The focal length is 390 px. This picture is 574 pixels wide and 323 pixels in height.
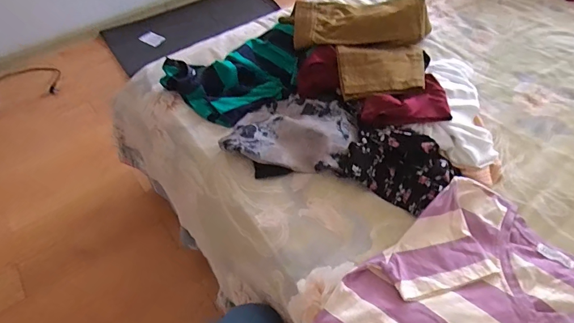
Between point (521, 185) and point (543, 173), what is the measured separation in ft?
0.173

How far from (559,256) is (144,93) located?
877 millimetres

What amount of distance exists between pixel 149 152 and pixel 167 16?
155.5 centimetres

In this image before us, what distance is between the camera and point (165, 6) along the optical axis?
2236 millimetres

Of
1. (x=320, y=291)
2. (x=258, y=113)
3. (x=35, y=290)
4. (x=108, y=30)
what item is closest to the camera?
(x=320, y=291)

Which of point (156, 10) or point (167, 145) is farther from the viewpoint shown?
point (156, 10)

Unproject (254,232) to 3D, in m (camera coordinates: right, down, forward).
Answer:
(-0.055, 0.119, 0.660)

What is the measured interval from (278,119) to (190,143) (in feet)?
0.624

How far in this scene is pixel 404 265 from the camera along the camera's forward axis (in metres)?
0.584

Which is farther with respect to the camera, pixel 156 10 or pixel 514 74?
pixel 156 10

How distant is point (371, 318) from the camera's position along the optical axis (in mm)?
541

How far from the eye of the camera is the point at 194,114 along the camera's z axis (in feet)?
2.817

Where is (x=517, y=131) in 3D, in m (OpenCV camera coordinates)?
(0.448, -0.059, 0.766)

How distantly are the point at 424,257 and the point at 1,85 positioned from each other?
6.609ft

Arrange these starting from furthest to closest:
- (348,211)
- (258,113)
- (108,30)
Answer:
1. (108,30)
2. (258,113)
3. (348,211)

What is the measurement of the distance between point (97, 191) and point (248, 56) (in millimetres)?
847

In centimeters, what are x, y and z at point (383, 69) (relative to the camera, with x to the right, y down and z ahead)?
(19.3, -18.4, 79.0)

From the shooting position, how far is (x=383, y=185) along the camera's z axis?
2.255ft

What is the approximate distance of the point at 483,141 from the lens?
2.316 feet

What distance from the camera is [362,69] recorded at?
2.627 feet

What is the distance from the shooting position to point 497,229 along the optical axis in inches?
24.34

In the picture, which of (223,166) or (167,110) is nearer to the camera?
(223,166)

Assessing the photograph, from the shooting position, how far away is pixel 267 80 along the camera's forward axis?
3.079ft
